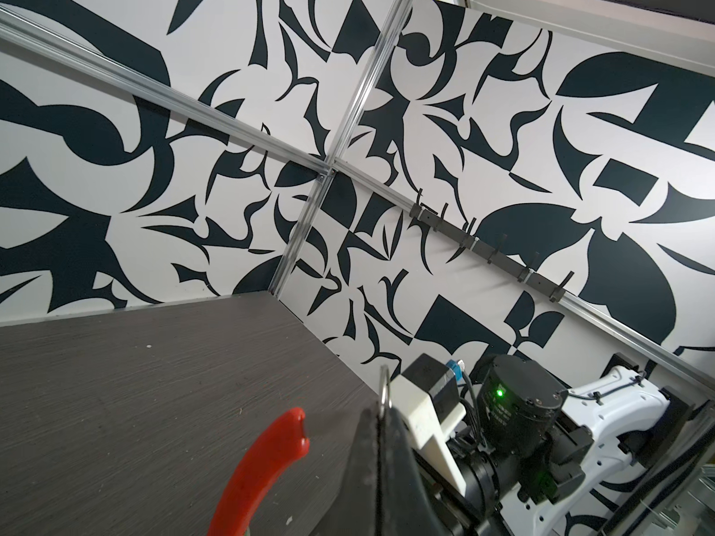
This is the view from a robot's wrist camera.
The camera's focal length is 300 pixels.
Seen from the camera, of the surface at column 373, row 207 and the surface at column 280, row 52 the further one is the surface at column 373, row 207.
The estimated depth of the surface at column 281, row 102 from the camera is 708 mm.
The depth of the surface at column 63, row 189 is 509 mm.
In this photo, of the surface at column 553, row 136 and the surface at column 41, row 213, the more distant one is the surface at column 553, row 136.
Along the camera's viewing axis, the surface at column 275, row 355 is 748 mm out.
